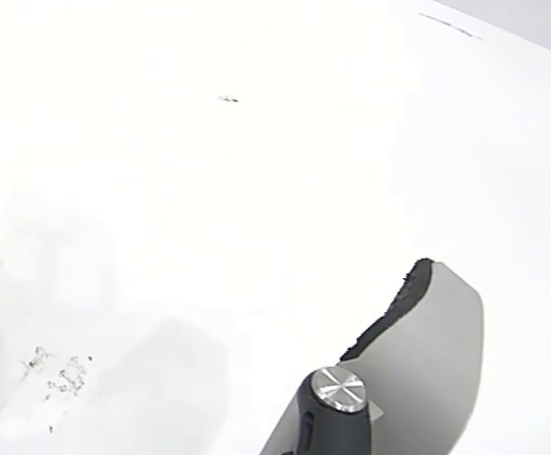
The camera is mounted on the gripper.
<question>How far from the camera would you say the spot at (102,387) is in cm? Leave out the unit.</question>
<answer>18.4</answer>
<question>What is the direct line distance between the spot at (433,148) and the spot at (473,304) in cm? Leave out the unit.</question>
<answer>19.7</answer>
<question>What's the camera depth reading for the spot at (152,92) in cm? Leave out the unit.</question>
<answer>26.7</answer>
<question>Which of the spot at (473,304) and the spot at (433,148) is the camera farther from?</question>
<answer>spot at (433,148)</answer>
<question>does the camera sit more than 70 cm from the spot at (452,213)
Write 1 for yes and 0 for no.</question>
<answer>0</answer>
